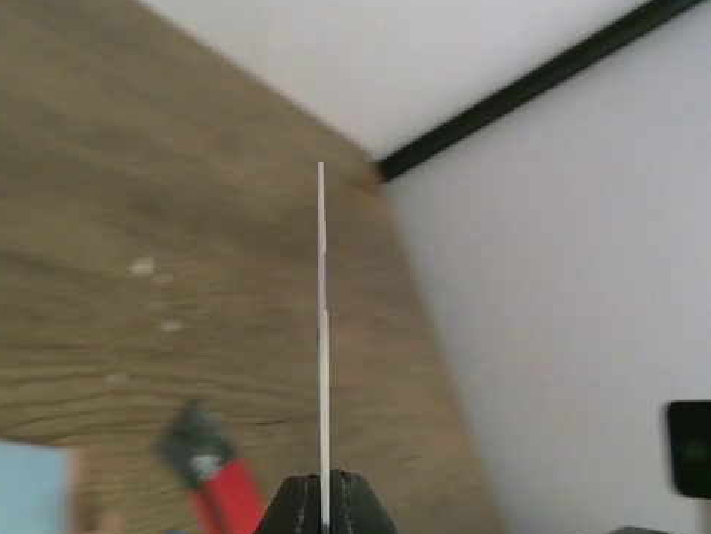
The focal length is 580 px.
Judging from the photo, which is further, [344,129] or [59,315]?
[344,129]

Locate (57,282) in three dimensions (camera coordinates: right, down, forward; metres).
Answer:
(-0.171, 0.009, 0.323)

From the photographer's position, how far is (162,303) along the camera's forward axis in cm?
38.8

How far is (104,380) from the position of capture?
32.1cm

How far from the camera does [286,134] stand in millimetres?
681

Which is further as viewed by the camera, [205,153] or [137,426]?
[205,153]

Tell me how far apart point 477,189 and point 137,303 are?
619mm

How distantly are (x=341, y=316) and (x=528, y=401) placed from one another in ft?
1.08

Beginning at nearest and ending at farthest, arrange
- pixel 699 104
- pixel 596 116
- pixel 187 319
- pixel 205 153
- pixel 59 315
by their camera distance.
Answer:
pixel 59 315 < pixel 187 319 < pixel 205 153 < pixel 699 104 < pixel 596 116

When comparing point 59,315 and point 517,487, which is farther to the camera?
point 517,487

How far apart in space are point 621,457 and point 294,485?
2.424ft

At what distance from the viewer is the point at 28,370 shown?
285mm

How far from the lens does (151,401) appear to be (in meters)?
0.34

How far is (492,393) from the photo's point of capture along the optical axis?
2.637ft

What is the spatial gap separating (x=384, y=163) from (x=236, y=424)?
0.63 metres

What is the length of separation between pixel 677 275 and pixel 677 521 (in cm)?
28.8

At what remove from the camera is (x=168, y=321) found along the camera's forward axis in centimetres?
38.5

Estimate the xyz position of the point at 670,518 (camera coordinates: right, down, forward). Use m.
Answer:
(0.365, 0.292, 0.675)

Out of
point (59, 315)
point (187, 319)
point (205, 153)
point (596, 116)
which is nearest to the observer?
point (59, 315)

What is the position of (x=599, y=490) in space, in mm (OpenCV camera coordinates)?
(300, 275, 716)

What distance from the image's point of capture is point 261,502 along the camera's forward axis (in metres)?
0.38

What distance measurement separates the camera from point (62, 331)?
31.2 cm

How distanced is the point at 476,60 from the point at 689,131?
0.917 ft
